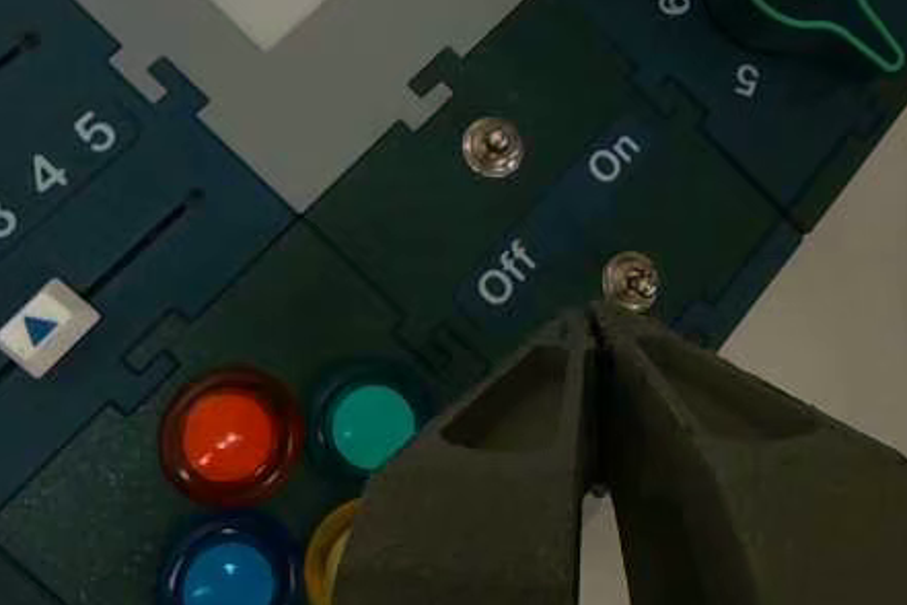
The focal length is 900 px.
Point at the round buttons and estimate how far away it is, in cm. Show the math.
Location: (227, 435)
Opposite edges: (161, 436), (303, 436)
Span in pixels = 303 - 161 = 142 px
True span ≈ 3.2 cm
Depth = focal length · true span / span in pixels = 900 · 3.2 / 142 = 20.3 cm
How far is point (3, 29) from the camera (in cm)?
21.9
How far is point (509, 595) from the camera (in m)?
0.070
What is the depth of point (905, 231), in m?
0.380
